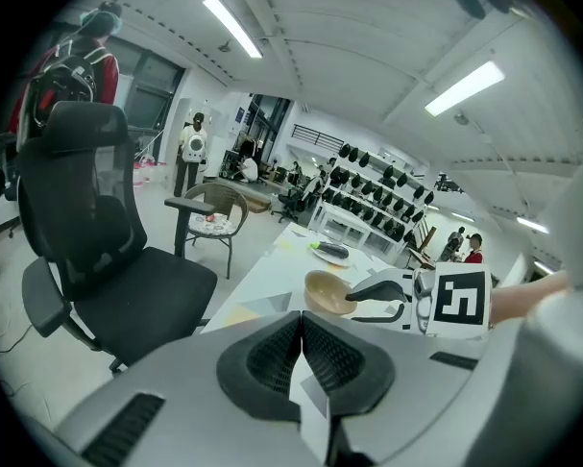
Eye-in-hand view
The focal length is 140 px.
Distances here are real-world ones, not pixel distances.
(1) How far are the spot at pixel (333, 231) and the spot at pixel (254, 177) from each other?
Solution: My estimate is 110.1 in.
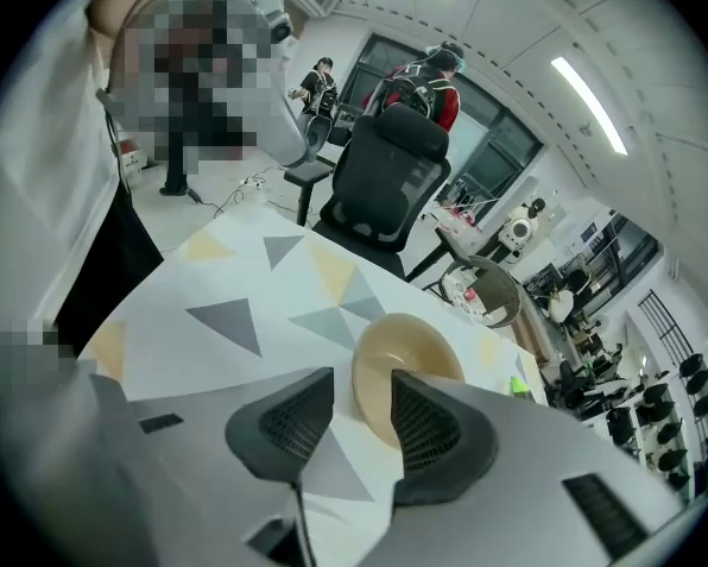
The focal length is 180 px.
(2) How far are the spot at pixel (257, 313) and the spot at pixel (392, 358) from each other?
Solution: My estimate is 5.2 in.
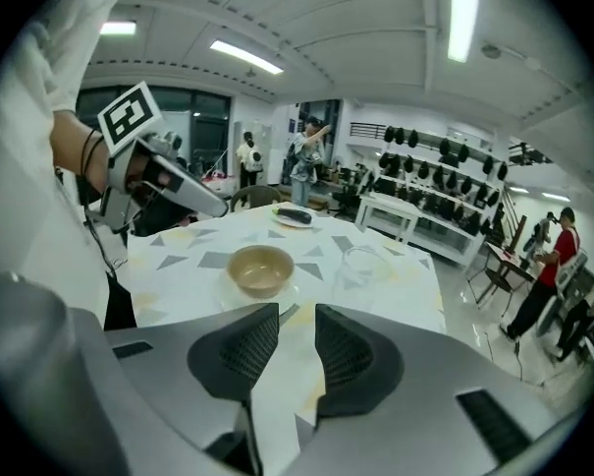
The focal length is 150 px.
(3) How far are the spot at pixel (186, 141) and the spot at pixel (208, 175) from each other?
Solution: My estimate is 39.3 in.
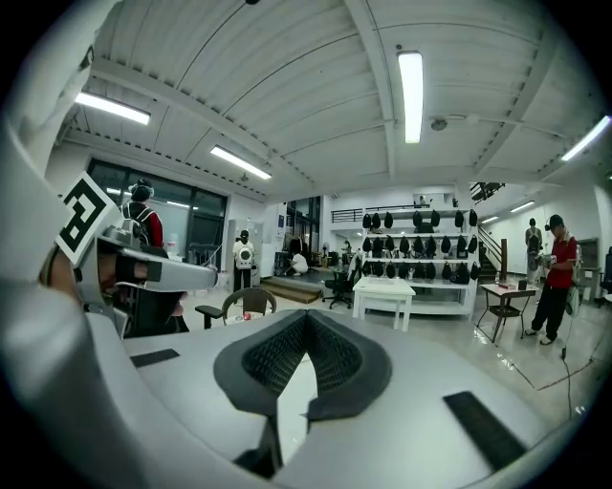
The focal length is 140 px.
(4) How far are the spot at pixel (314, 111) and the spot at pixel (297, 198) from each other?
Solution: My estimate is 102.9 in.
